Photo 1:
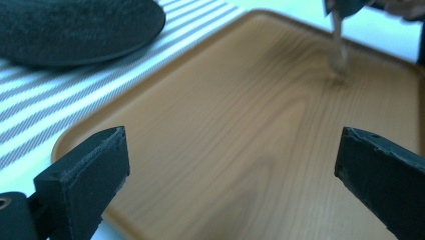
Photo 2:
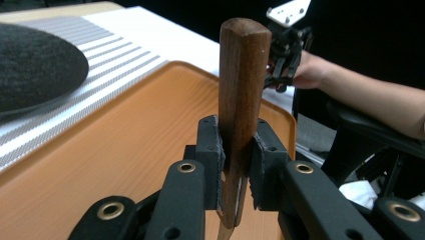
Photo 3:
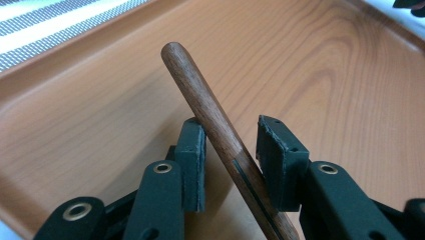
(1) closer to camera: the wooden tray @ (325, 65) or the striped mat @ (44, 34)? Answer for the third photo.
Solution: The striped mat
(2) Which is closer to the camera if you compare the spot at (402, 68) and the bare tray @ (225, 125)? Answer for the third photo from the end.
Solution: The bare tray @ (225, 125)
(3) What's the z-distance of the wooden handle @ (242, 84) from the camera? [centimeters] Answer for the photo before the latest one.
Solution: 7.4 centimetres
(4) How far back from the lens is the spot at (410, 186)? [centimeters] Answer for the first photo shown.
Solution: 6.0 centimetres
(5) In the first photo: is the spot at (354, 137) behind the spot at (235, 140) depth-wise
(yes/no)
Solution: No
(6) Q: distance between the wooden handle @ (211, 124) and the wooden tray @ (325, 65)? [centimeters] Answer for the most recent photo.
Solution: 16.4 centimetres
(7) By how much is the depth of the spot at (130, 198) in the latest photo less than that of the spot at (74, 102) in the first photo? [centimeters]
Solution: 14.0 centimetres
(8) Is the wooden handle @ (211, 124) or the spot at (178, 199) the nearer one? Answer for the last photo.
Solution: The spot at (178, 199)
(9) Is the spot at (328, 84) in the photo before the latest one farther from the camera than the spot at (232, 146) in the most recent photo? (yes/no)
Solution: Yes
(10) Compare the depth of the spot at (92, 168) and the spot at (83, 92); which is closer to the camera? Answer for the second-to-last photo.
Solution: The spot at (92, 168)
